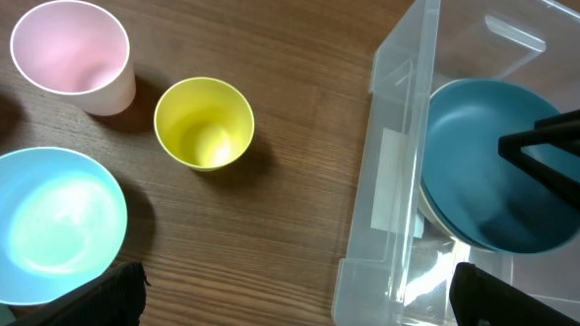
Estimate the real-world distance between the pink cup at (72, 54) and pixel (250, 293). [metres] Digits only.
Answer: 0.278
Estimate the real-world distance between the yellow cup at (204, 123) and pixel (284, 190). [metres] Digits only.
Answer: 0.109
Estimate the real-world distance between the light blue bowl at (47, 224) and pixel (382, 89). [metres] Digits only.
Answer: 0.348
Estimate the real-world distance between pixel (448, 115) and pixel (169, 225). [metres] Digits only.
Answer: 0.305
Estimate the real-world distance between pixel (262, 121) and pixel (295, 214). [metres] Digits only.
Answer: 0.108
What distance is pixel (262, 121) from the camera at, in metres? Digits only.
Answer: 0.356
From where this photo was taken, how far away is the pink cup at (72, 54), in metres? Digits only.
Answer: 0.291
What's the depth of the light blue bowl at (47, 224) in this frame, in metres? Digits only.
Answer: 0.285
